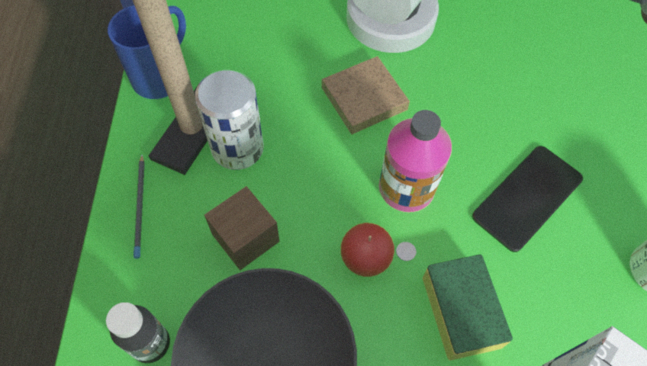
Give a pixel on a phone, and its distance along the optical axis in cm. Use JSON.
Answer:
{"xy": [527, 198], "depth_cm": 71.8}

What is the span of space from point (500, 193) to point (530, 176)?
0.046m

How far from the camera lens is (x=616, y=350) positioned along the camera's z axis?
0.359 meters

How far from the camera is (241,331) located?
2.108 ft

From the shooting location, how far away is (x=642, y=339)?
65.0cm

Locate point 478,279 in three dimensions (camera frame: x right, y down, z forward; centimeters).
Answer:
(16.7, 10.4, 63.7)

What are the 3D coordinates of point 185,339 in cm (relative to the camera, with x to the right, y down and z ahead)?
(-13.9, 15.9, 60.1)

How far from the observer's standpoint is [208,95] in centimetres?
64.4

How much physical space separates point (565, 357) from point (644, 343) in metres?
0.291

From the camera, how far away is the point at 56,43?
1.135m

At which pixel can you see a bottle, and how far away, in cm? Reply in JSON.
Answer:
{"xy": [414, 162], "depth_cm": 62.4}

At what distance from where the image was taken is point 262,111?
0.782m

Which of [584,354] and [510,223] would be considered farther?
[510,223]

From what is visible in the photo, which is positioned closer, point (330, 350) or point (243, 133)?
point (330, 350)

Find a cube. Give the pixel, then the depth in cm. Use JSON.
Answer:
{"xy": [243, 227], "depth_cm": 64.3}

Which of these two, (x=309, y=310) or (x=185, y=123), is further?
(x=185, y=123)

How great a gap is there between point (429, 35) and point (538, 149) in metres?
0.221

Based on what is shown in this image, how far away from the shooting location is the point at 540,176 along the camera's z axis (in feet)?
2.404

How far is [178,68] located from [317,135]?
0.205 m

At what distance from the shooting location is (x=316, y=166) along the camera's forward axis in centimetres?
74.5

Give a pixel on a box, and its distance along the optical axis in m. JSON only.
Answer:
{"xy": [365, 94], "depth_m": 0.770}
